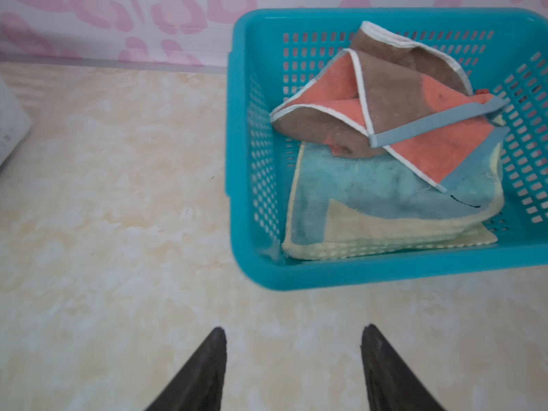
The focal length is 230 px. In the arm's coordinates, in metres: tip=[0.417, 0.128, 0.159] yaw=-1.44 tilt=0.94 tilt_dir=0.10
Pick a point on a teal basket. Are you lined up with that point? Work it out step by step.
Teal basket: at (393, 267)
Spot straight below the gripper: (285, 336)
Gap right in the picture ≈ 0.066 m
Gap up in the picture ≈ 0.035 m
Picture right, in the arm's axes = (cos(yaw), sin(yaw)) = (cos(-1.44), sin(-1.44)) = (0.130, -0.991)
Picture up, in the arm's axes = (-sin(yaw), cos(yaw)) = (0.991, 0.130)
Move = gap right × picture right + gap up × picture up = 0.066 × (0.130, -0.991) + 0.035 × (0.991, 0.130) = (0.043, -0.061) m
New position = tip + move = (0.417, 0.128) + (0.043, -0.061) = (0.460, 0.067) m
Length of the move = √(0.043² + (-0.061)²) = 0.075 m
Lined up (within 0.02 m)? 0.075 ≥ 0.02, so no
